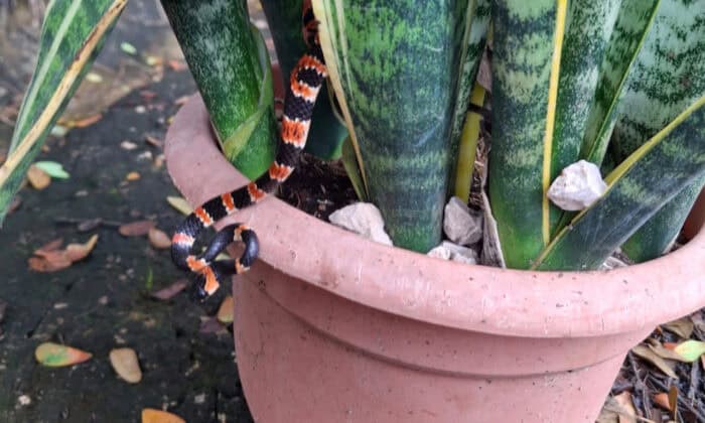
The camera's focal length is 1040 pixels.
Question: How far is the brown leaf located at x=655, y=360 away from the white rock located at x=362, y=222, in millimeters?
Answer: 371 millimetres

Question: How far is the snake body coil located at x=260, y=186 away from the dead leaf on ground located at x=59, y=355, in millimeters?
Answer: 373 millimetres

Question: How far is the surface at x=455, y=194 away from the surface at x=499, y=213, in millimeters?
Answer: 54 millimetres

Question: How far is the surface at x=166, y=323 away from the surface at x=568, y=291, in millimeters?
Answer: 494 millimetres

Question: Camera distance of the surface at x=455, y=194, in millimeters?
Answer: 665 millimetres

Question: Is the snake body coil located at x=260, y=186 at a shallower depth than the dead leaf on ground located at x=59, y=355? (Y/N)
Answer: Y

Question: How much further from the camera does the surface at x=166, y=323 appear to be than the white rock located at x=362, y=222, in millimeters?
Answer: 328 millimetres

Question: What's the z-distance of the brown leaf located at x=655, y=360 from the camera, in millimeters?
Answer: 877 millimetres

